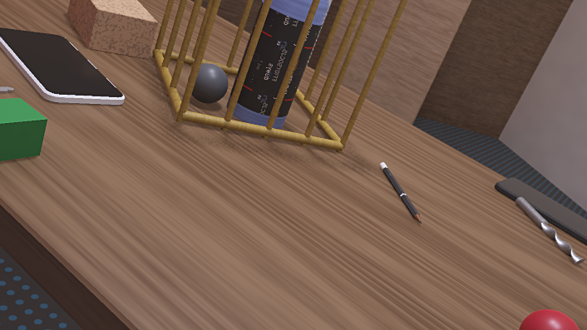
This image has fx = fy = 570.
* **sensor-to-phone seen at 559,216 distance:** 692 millimetres.
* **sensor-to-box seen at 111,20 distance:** 640 millimetres.
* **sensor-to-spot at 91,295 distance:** 318 millimetres.
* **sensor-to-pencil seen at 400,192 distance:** 584 millimetres.
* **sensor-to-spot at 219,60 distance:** 790 millimetres.
